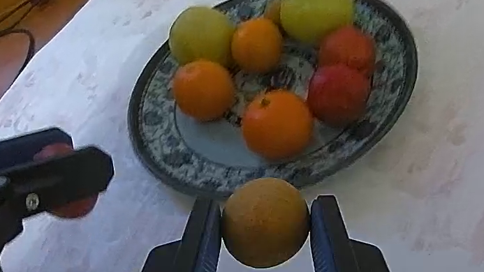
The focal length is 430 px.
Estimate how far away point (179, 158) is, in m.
0.231
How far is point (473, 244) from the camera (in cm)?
16.1
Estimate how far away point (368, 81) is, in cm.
21.1
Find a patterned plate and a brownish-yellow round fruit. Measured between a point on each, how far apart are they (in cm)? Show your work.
Patterned plate: at (202, 160), depth ≈ 22.9 cm
Brownish-yellow round fruit: at (265, 227), depth ≈ 10.9 cm
Gap in the image plane ≈ 3.5 cm
Depth gap = 22.9 - 10.9 = 12.0 cm
Total distance = √(gap in the image plane² + depth gap²) = √(3.5² + 12.0²) = 12.5 cm
